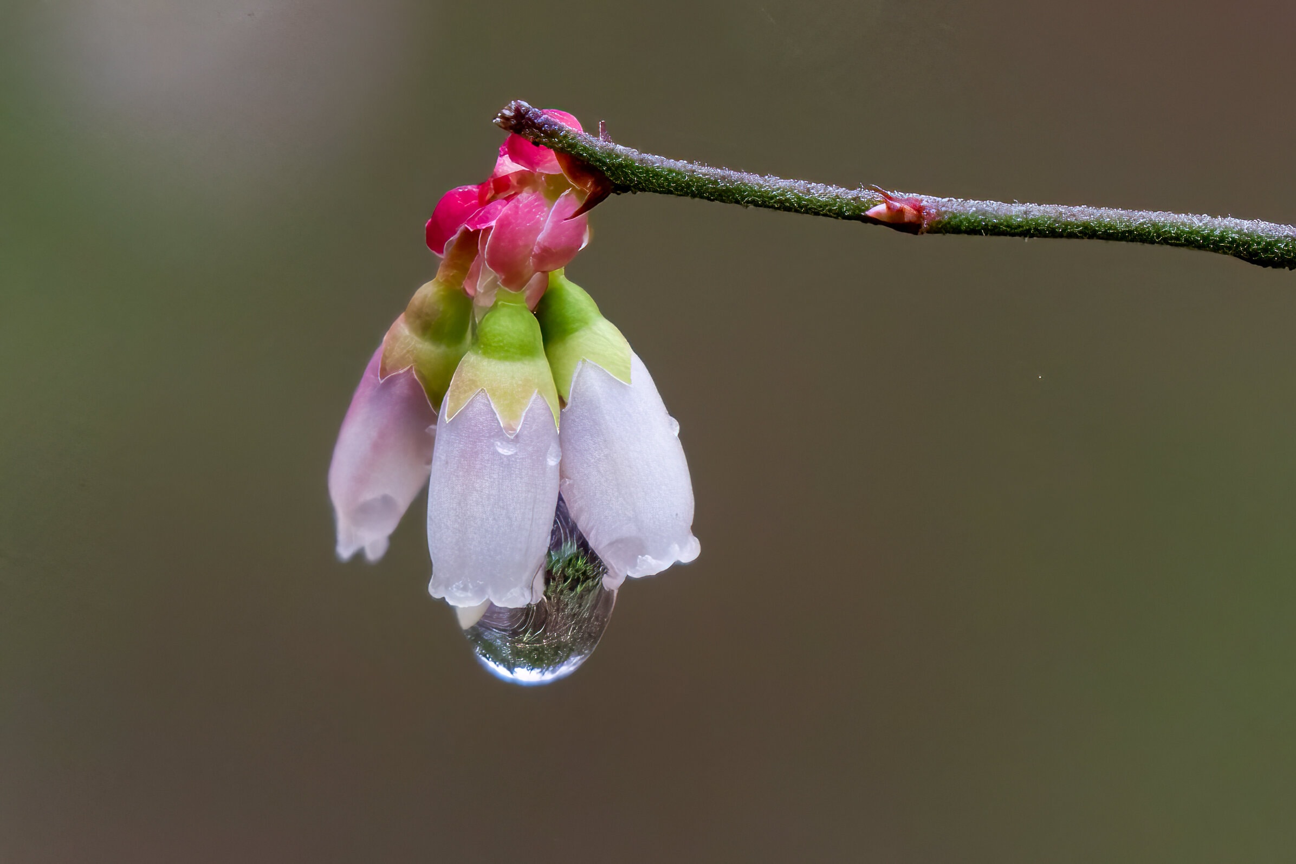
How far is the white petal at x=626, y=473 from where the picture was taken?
I'd estimate 38 millimetres.
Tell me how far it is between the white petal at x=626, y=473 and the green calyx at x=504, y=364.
Best guess: 5 millimetres.
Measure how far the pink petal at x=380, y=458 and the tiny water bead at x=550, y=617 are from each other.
It's about 8 millimetres.
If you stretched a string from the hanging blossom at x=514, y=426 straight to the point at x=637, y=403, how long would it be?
It comes to 4 millimetres.
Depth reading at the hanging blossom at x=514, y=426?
I'd say 37 millimetres.
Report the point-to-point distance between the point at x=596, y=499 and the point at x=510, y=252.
The distance is about 8 millimetres.
